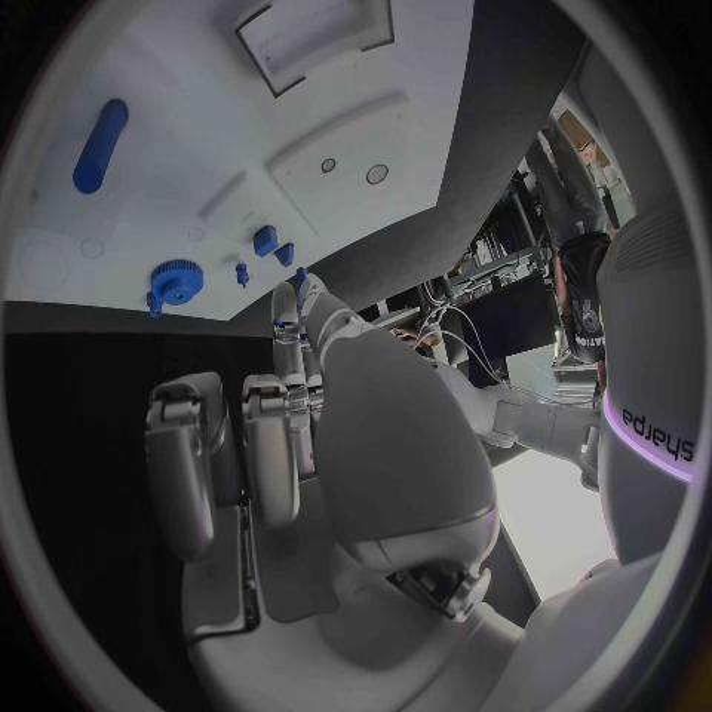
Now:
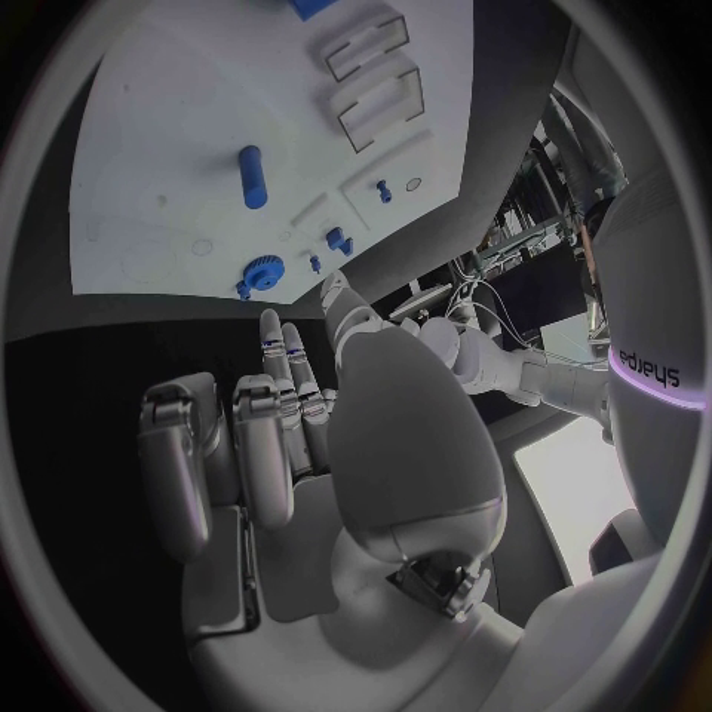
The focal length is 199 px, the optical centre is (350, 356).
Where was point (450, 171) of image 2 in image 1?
[429, 166]
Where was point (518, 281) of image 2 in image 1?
[488, 308]
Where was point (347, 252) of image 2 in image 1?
[285, 263]
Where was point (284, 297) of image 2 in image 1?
[212, 313]
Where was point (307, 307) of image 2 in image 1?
[249, 324]
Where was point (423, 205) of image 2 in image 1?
[391, 210]
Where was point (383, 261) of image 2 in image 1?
[341, 278]
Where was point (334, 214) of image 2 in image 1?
[261, 205]
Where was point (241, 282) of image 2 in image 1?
[149, 293]
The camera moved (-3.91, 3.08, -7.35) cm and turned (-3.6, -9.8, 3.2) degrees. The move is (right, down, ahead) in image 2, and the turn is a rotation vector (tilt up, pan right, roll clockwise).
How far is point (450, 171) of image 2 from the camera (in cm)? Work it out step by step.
In image 1: (429, 166)
Lens distortion: too large to triangulate
Depth by eye ≈ 21.5 cm
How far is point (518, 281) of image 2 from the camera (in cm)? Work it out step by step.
In image 1: (488, 308)
Lens distortion: too large to triangulate
Depth by eye ≈ 98.1 cm
